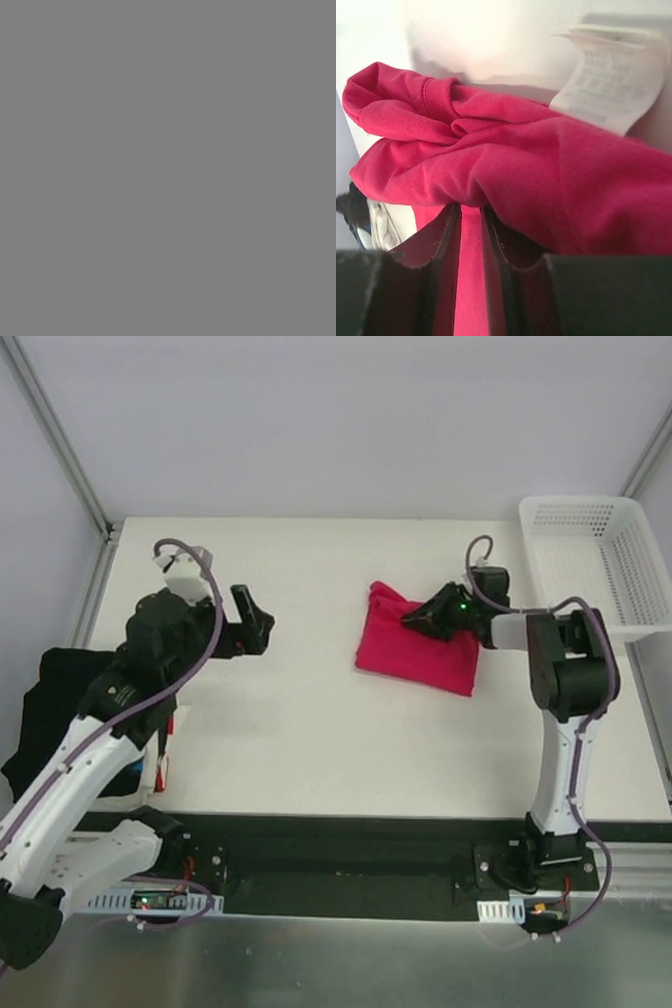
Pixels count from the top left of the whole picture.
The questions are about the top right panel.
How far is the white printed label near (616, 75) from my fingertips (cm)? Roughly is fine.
About 9 centimeters straight-line.
